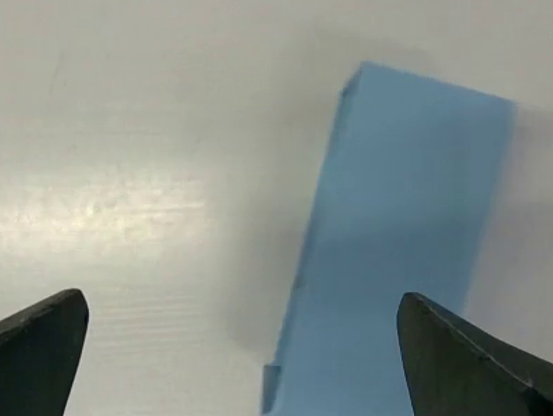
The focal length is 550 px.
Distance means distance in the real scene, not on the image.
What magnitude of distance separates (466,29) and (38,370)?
0.28m

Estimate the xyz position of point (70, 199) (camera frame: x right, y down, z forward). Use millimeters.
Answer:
(-121, -5, 317)

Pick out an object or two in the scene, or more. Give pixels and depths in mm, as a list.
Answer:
- light blue box [395,280]: 234 mm

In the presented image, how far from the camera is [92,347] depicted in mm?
318

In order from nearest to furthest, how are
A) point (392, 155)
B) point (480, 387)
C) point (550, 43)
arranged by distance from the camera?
point (480, 387), point (392, 155), point (550, 43)

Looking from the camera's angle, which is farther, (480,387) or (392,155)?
(392,155)

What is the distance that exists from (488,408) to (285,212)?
9.03 inches

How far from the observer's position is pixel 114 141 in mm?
316

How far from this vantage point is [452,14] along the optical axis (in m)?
0.31

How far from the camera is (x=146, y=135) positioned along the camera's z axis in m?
0.32

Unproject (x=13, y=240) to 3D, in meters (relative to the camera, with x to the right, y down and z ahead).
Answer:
(-0.157, 0.019, 0.318)

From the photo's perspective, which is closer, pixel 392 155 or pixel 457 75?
pixel 392 155

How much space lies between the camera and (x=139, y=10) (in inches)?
12.40

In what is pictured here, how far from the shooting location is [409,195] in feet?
0.76

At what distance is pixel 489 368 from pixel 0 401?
0.290 feet

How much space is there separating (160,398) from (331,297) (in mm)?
145

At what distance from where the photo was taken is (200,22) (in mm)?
314

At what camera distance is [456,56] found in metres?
0.31
